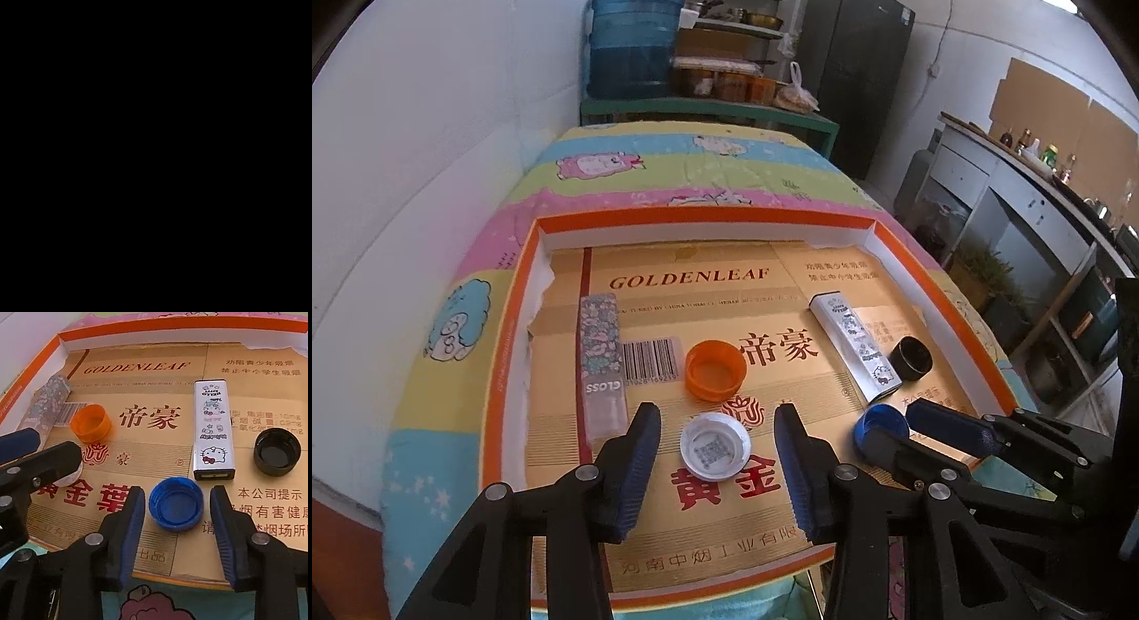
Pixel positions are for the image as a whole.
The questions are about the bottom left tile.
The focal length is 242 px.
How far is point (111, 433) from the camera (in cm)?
18.0
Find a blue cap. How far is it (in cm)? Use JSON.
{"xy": [175, 508], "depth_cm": 13.2}
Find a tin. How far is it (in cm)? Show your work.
Location: (213, 431)
Endpoints: (195, 430), (231, 429)
Span in pixels = sqrt((231 - 195)^2 + (430 - 429)^2) = 36 px
True span: about 2.4 cm
Distance = focal length * true span / span in pixels = 242 * 2.4 / 36 = 16.1 cm
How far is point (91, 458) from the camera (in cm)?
16.8
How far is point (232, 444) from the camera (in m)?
0.160
